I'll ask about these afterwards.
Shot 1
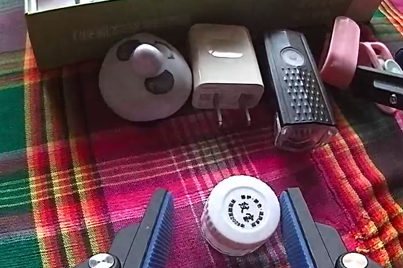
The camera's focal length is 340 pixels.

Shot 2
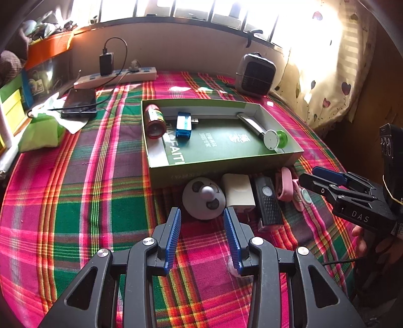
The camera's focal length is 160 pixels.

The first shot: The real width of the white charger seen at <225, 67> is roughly 3 cm.
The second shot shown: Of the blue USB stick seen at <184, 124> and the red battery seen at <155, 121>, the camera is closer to the red battery.
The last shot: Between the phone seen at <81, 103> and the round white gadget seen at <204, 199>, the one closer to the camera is the round white gadget.
